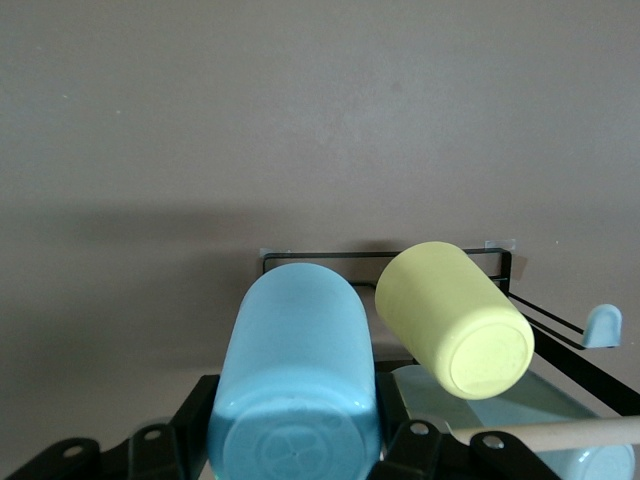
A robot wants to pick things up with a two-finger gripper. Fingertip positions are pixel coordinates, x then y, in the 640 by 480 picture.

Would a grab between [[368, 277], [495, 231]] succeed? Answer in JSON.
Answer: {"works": false, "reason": "misses"}

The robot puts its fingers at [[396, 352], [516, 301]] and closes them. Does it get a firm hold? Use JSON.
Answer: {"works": true}

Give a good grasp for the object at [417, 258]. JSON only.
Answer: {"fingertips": [[404, 372], [501, 267]]}

